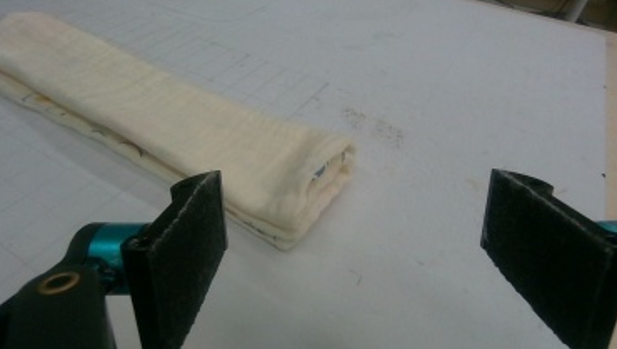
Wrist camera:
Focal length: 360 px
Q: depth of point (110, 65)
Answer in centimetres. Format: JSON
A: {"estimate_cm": 25.9}
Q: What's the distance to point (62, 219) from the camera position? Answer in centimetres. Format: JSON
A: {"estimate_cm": 18.5}
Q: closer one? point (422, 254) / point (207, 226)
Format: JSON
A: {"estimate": "point (207, 226)"}
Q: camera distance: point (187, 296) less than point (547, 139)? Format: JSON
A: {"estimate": true}
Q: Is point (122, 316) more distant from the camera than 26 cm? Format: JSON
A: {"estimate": false}
